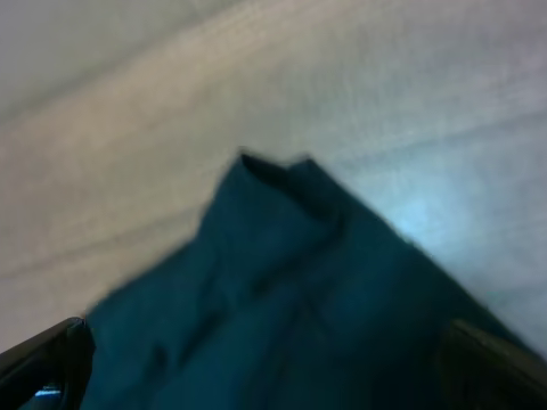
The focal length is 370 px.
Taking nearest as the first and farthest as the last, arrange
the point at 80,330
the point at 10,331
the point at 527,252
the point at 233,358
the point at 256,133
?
the point at 80,330, the point at 527,252, the point at 233,358, the point at 256,133, the point at 10,331

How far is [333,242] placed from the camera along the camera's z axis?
8.94 inches

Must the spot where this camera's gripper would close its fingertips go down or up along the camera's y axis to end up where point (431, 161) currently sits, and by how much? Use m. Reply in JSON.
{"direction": "up", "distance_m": 0.060}

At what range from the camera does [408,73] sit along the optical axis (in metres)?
0.234

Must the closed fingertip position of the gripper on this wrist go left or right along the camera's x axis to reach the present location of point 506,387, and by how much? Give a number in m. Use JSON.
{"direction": "right", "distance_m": 0.047}

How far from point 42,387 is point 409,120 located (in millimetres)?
220

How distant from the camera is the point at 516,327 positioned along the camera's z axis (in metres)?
0.186

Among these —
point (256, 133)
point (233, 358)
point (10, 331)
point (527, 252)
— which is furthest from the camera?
point (10, 331)

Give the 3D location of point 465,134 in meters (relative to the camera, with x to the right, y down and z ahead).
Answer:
(0.111, -0.040, 0.214)

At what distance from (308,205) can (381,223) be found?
4.5 cm

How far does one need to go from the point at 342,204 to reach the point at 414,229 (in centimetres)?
4.4

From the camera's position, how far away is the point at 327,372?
0.702 feet

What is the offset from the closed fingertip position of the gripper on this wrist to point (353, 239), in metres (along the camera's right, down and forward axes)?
(0.050, -0.014, 0.127)

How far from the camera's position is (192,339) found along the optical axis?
9.61 inches

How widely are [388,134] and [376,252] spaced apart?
7.3cm

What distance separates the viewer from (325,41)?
0.259m

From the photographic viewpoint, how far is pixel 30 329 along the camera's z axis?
0.297 metres

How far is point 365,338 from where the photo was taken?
20.9 cm

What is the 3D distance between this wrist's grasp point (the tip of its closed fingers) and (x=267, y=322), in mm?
139

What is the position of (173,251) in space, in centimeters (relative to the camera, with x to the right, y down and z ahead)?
(-7.2, 3.3, 26.6)

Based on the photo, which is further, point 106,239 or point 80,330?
point 106,239

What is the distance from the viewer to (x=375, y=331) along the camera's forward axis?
208 mm

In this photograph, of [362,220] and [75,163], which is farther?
[75,163]

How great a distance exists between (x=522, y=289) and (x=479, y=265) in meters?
0.022

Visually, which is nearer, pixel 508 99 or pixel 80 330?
pixel 80 330

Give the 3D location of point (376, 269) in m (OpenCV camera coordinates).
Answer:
(0.059, 0.037, 0.214)

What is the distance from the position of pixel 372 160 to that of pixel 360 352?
11.4cm
